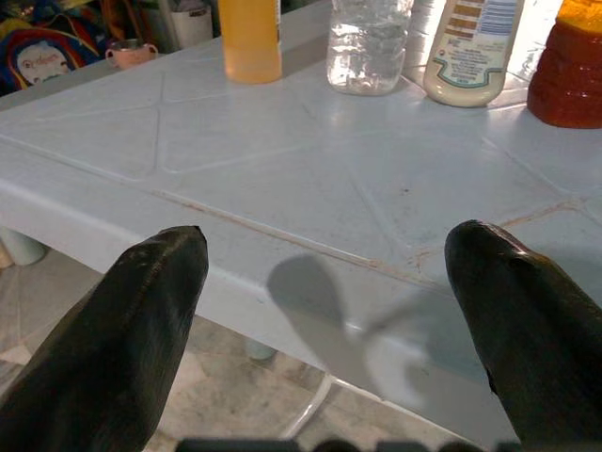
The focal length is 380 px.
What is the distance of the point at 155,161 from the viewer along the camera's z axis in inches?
8.74

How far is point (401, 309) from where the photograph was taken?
143 millimetres

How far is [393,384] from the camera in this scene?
13.9cm

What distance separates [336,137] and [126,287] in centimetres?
20.5

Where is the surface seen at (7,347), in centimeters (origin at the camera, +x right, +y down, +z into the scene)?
(-76.7, 31.7, 98.0)

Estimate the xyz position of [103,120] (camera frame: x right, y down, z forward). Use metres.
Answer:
(-0.140, -0.074, 0.266)

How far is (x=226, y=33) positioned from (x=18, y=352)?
1.058m

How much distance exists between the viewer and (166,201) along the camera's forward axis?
0.192 m

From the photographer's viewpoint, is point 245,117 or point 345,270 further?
point 245,117

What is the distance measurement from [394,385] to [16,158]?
0.239 m

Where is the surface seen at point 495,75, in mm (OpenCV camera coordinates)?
(139, -109, 277)

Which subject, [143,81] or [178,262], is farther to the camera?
[143,81]

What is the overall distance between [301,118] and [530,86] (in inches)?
7.01

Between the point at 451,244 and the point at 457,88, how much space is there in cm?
22.9

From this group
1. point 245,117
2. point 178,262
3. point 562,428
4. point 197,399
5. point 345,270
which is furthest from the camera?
point 197,399

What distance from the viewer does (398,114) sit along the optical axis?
0.926ft

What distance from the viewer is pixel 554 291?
0.067m

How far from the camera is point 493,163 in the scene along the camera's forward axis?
9.07 inches

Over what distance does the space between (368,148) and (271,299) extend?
133 millimetres

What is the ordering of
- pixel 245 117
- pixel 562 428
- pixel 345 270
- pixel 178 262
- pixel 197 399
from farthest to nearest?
pixel 197 399, pixel 245 117, pixel 345 270, pixel 178 262, pixel 562 428

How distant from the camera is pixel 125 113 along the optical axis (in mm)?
276

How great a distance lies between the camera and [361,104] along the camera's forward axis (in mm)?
295

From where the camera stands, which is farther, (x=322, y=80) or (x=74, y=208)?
(x=322, y=80)
